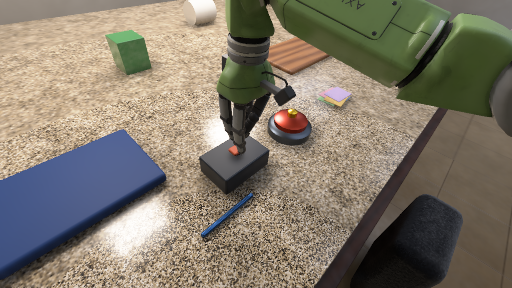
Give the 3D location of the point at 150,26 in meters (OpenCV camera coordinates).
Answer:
(-0.523, -0.583, 1.158)

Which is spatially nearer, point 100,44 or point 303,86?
point 303,86

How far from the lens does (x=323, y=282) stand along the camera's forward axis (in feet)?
1.368

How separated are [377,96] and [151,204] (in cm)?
78.4

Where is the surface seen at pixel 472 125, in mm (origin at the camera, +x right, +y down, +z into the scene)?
(2196, -188, 2367)

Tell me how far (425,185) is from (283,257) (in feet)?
5.995

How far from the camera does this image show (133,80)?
0.785 metres

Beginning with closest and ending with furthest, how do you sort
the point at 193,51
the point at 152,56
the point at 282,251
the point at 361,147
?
the point at 282,251
the point at 361,147
the point at 152,56
the point at 193,51

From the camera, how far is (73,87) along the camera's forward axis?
730mm

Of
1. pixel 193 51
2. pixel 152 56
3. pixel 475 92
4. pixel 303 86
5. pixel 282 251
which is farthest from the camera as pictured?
pixel 193 51

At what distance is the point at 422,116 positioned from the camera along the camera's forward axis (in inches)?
29.54

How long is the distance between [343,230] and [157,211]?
0.360 metres

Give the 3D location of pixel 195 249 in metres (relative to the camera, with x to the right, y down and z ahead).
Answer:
(-0.105, 0.183, 0.404)

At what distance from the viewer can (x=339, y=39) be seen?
0.747ft

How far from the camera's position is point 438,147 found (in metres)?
2.082

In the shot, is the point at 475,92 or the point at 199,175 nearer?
the point at 475,92

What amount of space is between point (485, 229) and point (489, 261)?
0.236m

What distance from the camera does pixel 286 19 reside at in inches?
10.06

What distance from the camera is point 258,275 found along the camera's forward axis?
381 mm

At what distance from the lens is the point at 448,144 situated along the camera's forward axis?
212.2 centimetres

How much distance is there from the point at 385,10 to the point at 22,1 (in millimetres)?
2867

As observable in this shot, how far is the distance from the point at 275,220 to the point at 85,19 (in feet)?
4.508

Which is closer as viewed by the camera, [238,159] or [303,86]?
[238,159]
